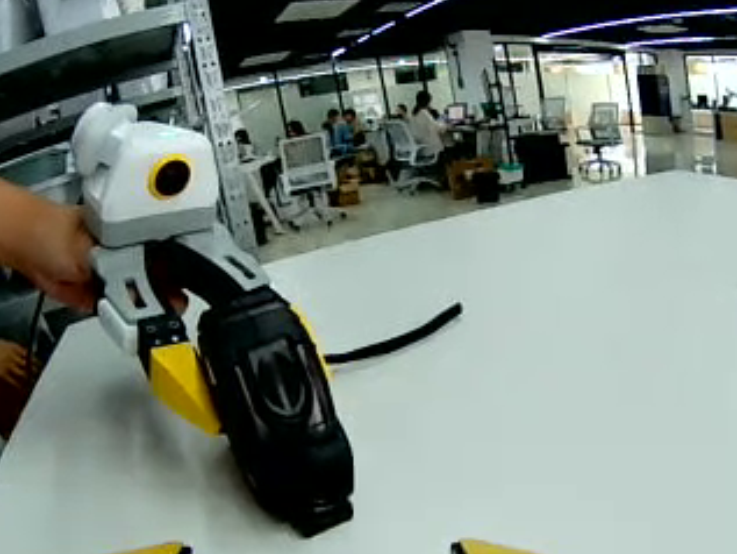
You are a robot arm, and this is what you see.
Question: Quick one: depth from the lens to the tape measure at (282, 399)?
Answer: around 0.19 m

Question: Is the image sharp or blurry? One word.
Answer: Blurry

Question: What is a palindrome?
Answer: A palindrome is a word or phrase that reads the same forwards and backwards.

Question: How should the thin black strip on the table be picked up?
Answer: Pinch it near the middle

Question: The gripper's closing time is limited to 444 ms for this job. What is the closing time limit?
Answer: 444 ms

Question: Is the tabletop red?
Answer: No, it's white

